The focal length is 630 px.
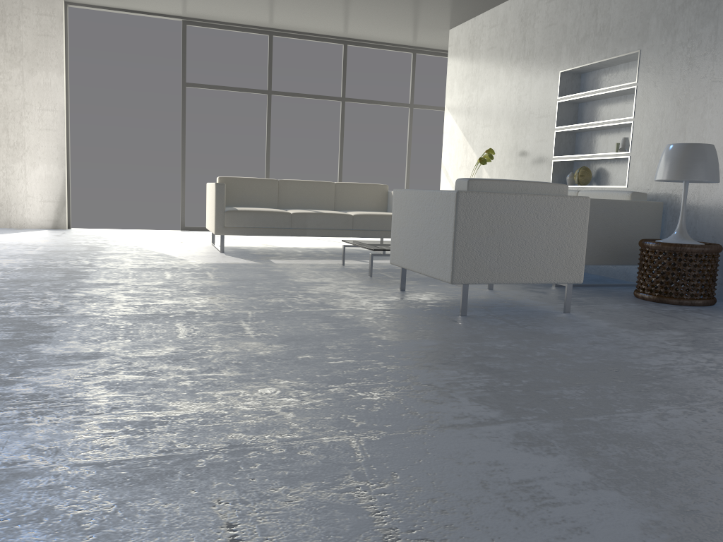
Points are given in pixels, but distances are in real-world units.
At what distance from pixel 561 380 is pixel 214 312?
1541 mm

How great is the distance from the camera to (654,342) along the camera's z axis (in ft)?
8.54

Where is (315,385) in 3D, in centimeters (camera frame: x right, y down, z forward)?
(-13, 34, 183)

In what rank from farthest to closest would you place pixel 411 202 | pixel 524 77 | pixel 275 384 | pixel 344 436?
pixel 524 77 > pixel 411 202 > pixel 275 384 > pixel 344 436

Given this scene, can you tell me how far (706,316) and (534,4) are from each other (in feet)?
12.0

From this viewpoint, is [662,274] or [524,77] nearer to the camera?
[662,274]

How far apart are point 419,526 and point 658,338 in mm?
1996

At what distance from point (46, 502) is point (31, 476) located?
0.40ft

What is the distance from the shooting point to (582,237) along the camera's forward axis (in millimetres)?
3135

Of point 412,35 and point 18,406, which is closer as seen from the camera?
point 18,406

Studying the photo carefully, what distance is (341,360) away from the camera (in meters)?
2.11

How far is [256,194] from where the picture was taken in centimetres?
595

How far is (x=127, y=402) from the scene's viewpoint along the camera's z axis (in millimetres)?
1621

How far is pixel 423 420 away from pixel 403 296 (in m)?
1.91

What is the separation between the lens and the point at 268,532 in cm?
104

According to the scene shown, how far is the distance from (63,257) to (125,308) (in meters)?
2.09

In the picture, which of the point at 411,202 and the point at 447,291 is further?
the point at 447,291

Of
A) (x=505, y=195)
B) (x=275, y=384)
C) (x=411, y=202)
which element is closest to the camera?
(x=275, y=384)

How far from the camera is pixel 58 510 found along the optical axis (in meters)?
1.08

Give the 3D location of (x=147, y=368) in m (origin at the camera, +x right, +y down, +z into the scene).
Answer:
(-0.66, 0.30, 1.92)

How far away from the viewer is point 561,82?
540 centimetres

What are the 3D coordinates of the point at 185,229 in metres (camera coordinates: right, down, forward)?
(-2.16, -0.51, 7.67)

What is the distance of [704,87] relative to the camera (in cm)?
399
